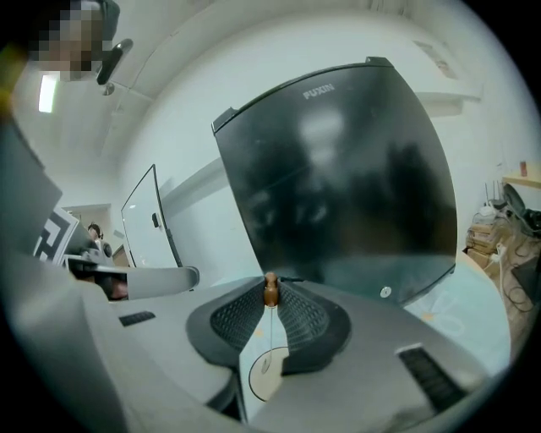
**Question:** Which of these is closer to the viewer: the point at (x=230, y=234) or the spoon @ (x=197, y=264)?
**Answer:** Not in this picture

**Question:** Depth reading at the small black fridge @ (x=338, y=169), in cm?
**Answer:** 16.1

